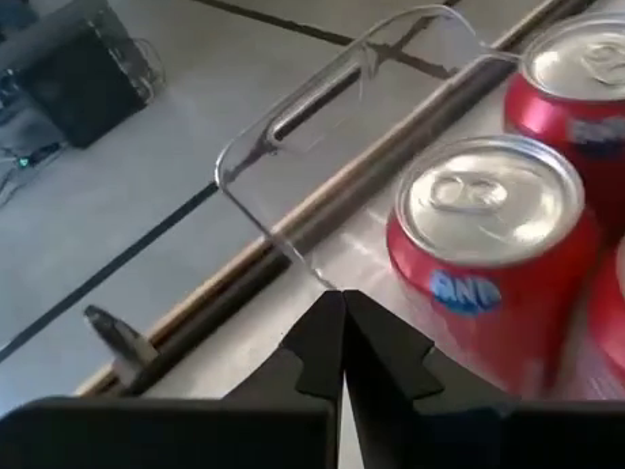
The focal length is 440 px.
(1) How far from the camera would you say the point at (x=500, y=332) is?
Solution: Along the camera's viewing axis, the point at (x=500, y=332) is 12.7 cm out.
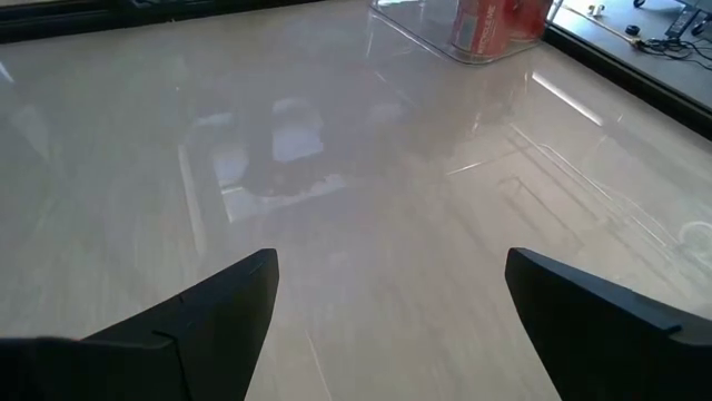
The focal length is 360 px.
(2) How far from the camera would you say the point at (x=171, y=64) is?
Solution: Along the camera's viewing axis, the point at (x=171, y=64) is 42.5 cm out.
